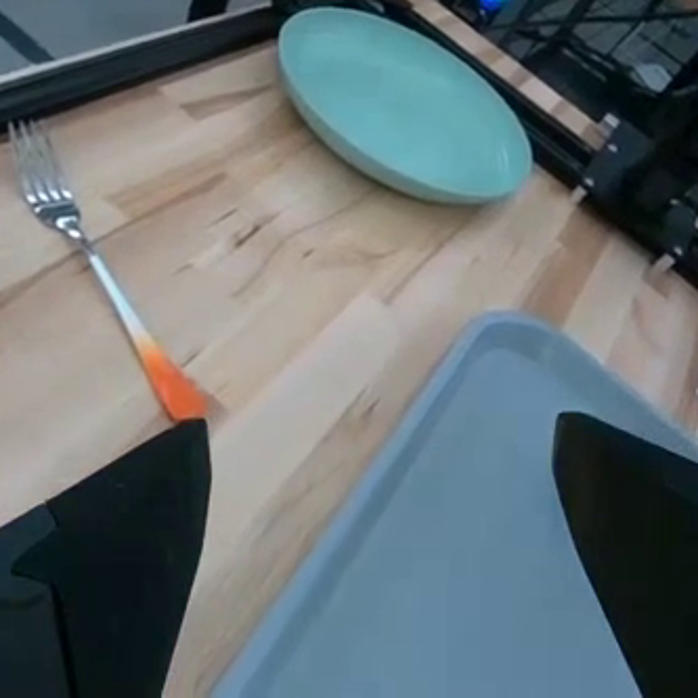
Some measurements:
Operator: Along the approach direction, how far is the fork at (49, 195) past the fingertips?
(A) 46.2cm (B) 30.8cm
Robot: B
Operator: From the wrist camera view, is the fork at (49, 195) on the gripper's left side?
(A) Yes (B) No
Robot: A
